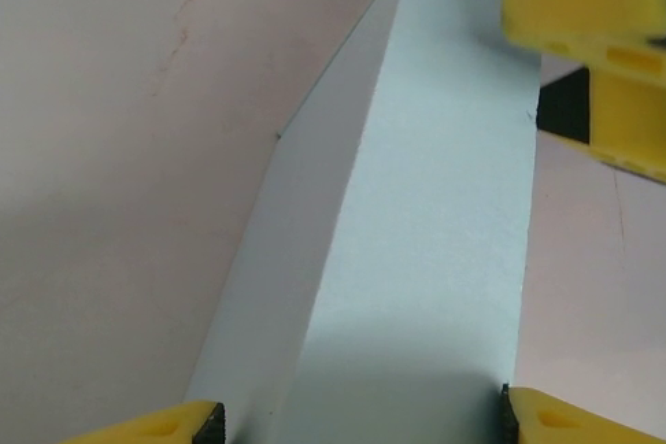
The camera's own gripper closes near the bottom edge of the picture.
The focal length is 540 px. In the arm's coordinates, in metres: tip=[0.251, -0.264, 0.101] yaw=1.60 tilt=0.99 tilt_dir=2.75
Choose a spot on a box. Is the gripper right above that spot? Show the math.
Box: at (413, 281)
Spot straight below the gripper: (353, 425)
Error right in the image ≈ 0.004 m
Error up in the image ≈ 0.023 m
Image right, in the arm's axes = (cos(yaw), sin(yaw)) = (cos(1.60), sin(1.60)) = (-0.029, 1.000)
Image up, in the arm's axes = (-sin(yaw), cos(yaw)) = (-1.000, -0.029)
Move = error right × image right + error up × image up = 0.004 × (-0.029, 1.000) + 0.023 × (-1.000, -0.029) = (-0.023, 0.003) m
Target = tip + move = (0.251, -0.264) + (-0.023, 0.003) = (0.228, -0.261) m
Distance to move = √((-0.023)² + 0.003²) = 0.023 m
Lined up (within 0.02 m)? 0.023 ≥ 0.02, so no
